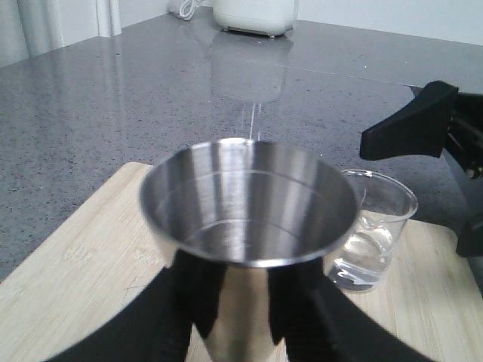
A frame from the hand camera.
[request] In the wrist image, what vertical offset does the jigger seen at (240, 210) have from the end effector's pointing axis?
a) 2 centimeters down b) 2 centimeters up
[reply] b)
[request] How far from the camera would you say the jigger is?
a) 11 centimeters b) 15 centimeters
[reply] a)
